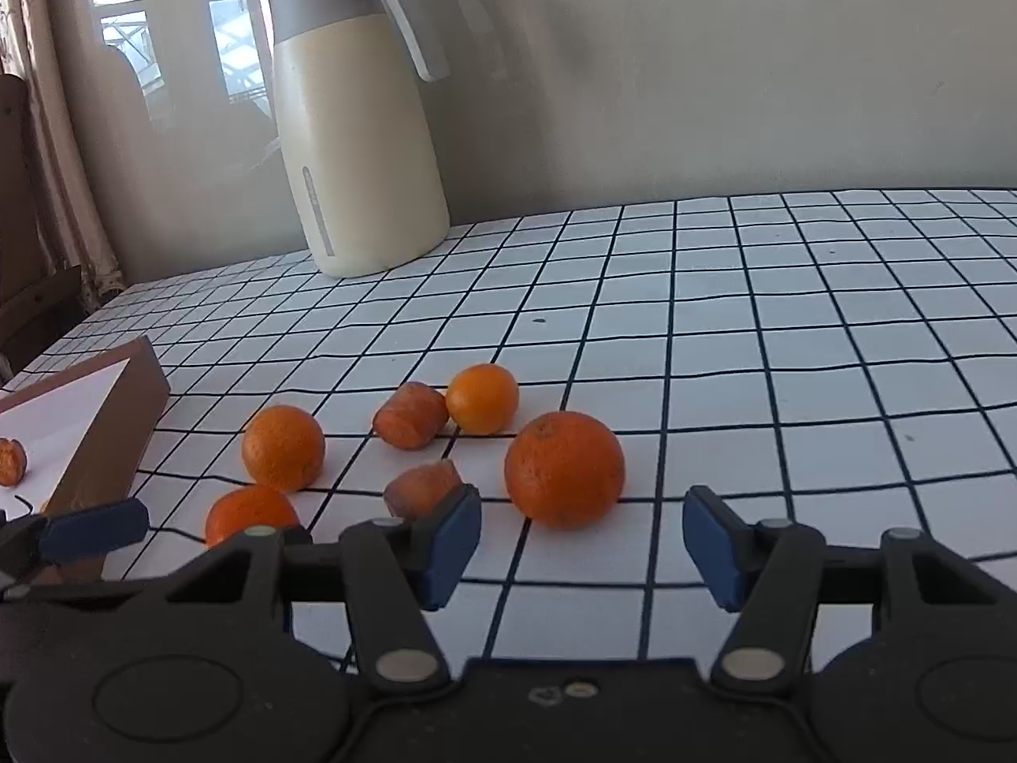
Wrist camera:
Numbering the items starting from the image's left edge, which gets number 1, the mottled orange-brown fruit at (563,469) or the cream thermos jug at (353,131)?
the cream thermos jug
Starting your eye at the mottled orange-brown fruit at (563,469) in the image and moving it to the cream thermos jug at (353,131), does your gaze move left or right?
left
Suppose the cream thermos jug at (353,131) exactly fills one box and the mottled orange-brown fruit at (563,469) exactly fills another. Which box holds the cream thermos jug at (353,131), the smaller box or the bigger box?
the bigger box
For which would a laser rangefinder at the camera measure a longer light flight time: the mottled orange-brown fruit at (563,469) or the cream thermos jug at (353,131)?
the cream thermos jug
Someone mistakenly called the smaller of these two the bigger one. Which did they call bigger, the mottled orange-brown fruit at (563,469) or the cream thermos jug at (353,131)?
the mottled orange-brown fruit
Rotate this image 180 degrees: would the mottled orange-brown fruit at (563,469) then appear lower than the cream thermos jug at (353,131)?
no
